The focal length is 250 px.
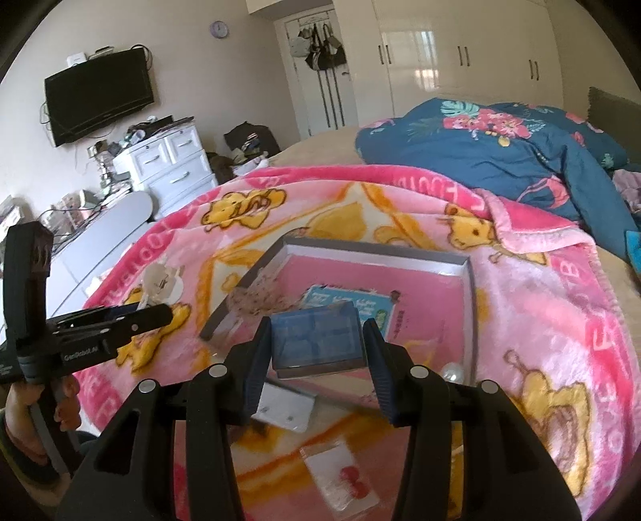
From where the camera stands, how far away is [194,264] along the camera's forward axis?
45.1 cm

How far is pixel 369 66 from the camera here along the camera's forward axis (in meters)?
1.852

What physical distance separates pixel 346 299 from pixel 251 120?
2.608 m

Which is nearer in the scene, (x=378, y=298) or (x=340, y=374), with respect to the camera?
(x=340, y=374)

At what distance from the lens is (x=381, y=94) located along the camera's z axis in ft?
6.656

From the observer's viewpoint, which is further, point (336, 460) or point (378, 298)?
point (378, 298)

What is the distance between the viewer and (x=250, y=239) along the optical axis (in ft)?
1.615

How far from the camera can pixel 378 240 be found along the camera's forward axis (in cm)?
41.9

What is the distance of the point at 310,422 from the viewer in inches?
8.12

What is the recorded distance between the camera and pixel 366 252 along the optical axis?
36.9 centimetres

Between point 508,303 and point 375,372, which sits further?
point 508,303

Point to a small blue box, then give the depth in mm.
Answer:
(316, 341), 106 mm

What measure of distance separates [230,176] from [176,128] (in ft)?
1.738

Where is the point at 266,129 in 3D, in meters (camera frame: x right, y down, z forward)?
(-0.496, -1.276, 2.059)

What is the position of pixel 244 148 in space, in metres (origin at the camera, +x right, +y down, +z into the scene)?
(-0.652, -1.012, 1.926)

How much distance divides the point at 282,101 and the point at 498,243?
321.4 cm

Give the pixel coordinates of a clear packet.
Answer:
(341, 477)

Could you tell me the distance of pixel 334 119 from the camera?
2.933m

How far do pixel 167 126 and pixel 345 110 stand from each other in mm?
2407
